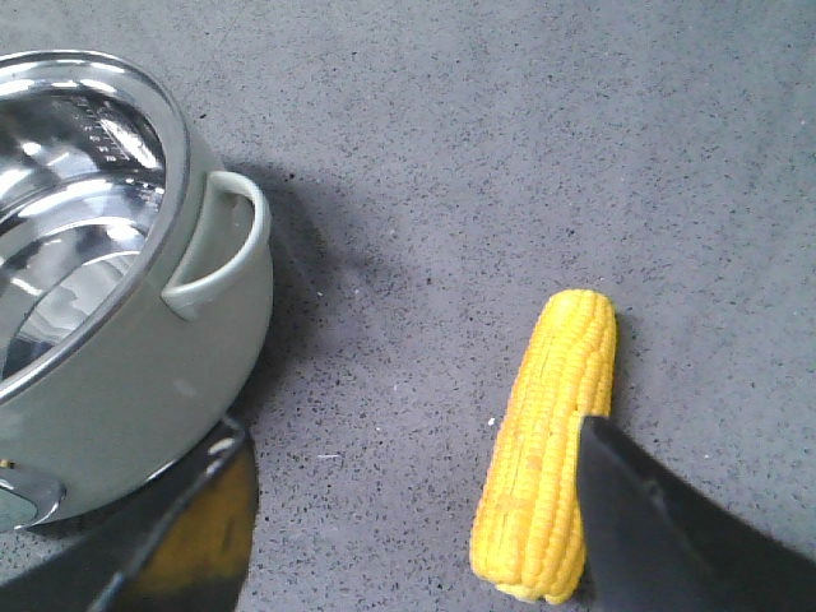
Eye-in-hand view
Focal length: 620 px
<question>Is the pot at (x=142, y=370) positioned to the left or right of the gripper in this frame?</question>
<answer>left</answer>
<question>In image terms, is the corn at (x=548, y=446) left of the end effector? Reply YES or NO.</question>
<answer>NO</answer>
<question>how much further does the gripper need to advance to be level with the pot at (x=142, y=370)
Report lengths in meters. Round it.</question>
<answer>0.16</answer>
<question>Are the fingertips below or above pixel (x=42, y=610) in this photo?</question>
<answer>above</answer>
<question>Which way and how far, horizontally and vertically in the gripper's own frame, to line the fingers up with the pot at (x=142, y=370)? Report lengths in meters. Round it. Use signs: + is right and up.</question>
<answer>[-0.12, -0.06]</answer>
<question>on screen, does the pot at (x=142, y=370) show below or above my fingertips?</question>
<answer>above</answer>
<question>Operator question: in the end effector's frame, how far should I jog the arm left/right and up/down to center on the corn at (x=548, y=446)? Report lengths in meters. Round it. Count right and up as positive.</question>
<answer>[0.06, -0.10]</answer>
